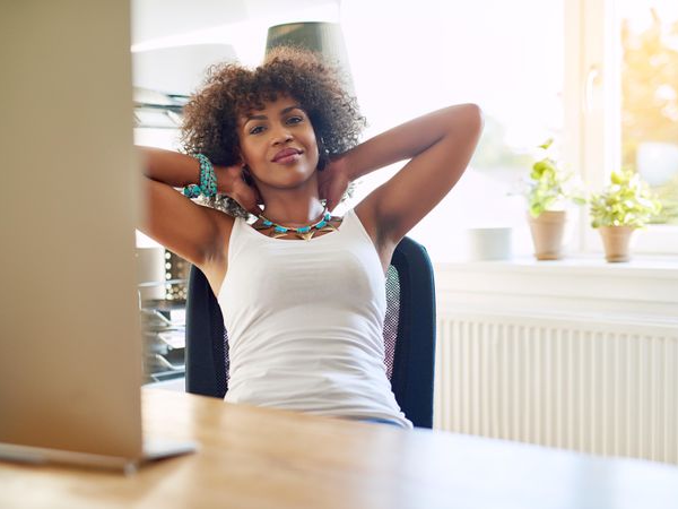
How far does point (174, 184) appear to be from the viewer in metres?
1.68

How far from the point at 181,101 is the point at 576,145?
1.23 meters

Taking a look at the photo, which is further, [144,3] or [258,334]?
[144,3]

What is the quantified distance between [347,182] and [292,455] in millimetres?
1234

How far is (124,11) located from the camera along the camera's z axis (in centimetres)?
52

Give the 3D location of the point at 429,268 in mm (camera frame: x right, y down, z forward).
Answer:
(158, 25, 1530)

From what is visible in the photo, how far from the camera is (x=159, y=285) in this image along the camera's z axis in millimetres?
2071

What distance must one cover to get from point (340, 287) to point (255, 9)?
165 centimetres

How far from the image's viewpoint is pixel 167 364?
2.10 meters

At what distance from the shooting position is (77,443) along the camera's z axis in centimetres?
56

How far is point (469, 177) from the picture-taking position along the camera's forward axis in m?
2.97

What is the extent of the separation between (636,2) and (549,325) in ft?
3.32

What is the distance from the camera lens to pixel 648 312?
2.30 m

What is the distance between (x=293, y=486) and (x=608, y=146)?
2299mm

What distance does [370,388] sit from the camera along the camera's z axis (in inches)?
55.2

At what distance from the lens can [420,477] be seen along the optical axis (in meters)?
0.57

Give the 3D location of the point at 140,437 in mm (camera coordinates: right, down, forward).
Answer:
(-123, 113, 548)

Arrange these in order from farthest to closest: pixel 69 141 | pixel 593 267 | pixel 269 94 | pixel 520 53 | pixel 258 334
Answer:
pixel 520 53 → pixel 593 267 → pixel 269 94 → pixel 258 334 → pixel 69 141

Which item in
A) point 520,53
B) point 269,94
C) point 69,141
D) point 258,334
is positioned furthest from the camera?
point 520,53

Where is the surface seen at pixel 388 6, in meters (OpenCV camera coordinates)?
(0.17, -0.86, 3.04)

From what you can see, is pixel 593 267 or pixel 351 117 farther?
pixel 593 267

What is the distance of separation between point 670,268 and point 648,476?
179 cm

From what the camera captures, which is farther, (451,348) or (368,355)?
(451,348)
